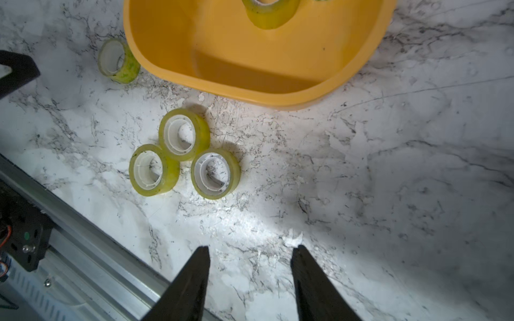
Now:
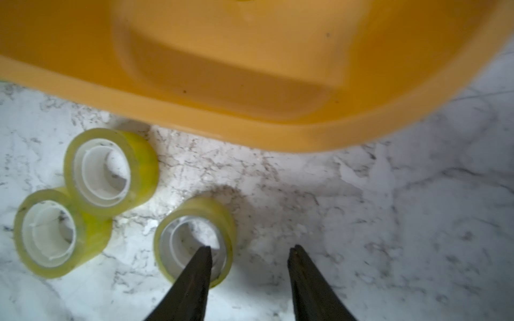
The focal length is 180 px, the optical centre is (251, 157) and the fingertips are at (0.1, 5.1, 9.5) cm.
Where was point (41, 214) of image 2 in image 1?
[143, 160]
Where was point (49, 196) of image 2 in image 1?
[149, 148]
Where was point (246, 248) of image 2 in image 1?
[262, 190]
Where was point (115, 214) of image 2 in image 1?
[185, 160]
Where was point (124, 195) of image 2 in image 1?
[189, 150]
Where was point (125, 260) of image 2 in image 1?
[185, 194]
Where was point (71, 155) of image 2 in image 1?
[163, 124]
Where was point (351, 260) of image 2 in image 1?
[335, 203]
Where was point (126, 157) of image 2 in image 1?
[193, 125]
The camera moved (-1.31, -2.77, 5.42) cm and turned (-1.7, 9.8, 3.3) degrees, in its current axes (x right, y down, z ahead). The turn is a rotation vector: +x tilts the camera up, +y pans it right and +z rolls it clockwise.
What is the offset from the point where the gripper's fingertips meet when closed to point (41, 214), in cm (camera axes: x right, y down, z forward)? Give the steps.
Match in image 1: (143, 160)
Lens distortion: small
Without the rotation = (143, 160) rotated by (1.7, -9.8, -3.3) degrees = (96, 163)
Parallax in x = 96 - 41 = 55 px
Pixels from centre = 96 - 251 = -155 px
Depth = (focal length · move right - pixels from centre · move ahead) / parallax = (180 · (-1.31) - (-155) · 5.42) / 55 = (-235.8 - (-840.1)) / 55 = 604.3 / 55 = 11.0 cm
Right of the camera ≈ -12.9 cm
Down from the camera ≈ 3.3 cm
From the fingertips = (right, down, depth) - fingertips = (-12.9, 3.3, 11.0) - (0.1, 5.1, 9.5) = (-13.0, -1.8, 1.5) cm
Between the fingers? no
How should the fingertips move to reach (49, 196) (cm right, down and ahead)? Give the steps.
Match in image 1: (149, 148)
Lens distortion: small
Without the rotation = (149, 148) rotated by (1.7, -9.8, -3.3) degrees = (103, 149)
Parallax in x = 103 - 49 = 54 px
Pixels from centre = 103 - 251 = -148 px
Depth = (focal length · move right - pixels from centre · move ahead) / parallax = (180 · (-1.31) - (-148) · 5.42) / 54 = (-235.8 - (-802.16)) / 54 = 566.36 / 54 = 10.5 cm
Right of the camera = (x - centre x) · depth / focal length = (49 - 251) · 10.5 / 180 = -11.8 cm
Down from the camera = (y - centre y) · depth / focal length = (196 - 157) · 10.5 / 180 = 2.3 cm
From the fingertips = (right, down, depth) - fingertips = (-11.8, 2.3, 10.5) - (0.1, 5.1, 9.5) = (-11.9, -2.8, 1.0) cm
Between the fingers? no
